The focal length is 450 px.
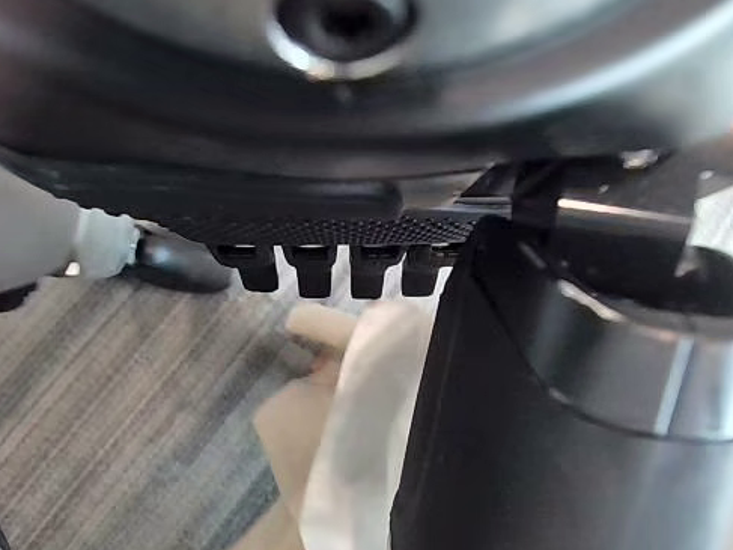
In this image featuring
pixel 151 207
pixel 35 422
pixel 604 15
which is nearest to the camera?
pixel 604 15

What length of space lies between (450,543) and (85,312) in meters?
0.571

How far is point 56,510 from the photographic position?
49.1 centimetres

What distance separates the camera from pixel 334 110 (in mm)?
51

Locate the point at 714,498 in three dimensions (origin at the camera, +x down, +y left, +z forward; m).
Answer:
(0.024, -0.038, 0.049)

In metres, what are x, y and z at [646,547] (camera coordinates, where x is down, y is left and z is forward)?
(0.031, -0.031, 0.049)

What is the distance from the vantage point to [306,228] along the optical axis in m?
0.085

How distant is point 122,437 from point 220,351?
0.156m

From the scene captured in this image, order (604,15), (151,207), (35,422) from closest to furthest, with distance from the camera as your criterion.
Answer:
1. (604,15)
2. (151,207)
3. (35,422)

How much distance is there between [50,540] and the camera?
0.486 m

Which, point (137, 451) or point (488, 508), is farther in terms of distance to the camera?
point (137, 451)

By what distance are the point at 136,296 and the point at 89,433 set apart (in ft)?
0.573

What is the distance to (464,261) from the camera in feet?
0.222

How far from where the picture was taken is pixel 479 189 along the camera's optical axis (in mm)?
68

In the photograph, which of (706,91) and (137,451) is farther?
(137,451)

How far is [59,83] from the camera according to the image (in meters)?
0.048

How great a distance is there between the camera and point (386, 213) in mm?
69

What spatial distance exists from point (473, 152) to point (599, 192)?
1.5 centimetres

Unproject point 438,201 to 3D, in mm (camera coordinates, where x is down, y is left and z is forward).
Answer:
(-11, -11, 69)

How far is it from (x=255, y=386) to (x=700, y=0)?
565mm

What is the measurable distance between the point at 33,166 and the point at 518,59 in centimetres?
5.8

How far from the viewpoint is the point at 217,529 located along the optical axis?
529mm

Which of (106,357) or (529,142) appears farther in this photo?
(106,357)
